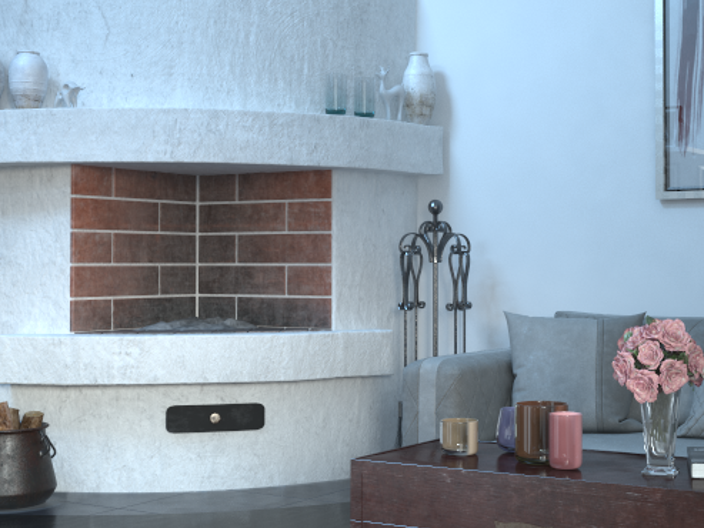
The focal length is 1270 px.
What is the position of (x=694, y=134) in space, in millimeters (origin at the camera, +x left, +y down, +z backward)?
(-1439, -543, -5216)

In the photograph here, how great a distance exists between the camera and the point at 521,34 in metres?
5.72

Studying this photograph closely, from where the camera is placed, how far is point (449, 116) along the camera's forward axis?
19.5ft

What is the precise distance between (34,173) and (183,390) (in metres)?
1.12

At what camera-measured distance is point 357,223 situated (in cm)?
573

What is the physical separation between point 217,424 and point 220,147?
117 cm

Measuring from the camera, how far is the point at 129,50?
215 inches

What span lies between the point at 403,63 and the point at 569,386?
2086mm

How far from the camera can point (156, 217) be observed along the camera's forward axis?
5840mm

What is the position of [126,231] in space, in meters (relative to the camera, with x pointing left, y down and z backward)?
(0.99, -0.14, -5.70)

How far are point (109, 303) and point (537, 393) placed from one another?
2.04 meters

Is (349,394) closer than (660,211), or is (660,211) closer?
(660,211)

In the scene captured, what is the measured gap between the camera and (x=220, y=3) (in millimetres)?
5476

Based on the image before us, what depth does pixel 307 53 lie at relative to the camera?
5.61 m

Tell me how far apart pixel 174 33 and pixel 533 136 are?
164cm

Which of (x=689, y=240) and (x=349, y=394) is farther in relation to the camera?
(x=349, y=394)

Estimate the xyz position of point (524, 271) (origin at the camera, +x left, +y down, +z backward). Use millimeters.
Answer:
(-785, 36, -5712)

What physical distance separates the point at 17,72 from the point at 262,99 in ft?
3.30

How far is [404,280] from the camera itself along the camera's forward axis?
5.52 metres

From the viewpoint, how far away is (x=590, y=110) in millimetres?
5524

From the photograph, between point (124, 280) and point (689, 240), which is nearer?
point (689, 240)
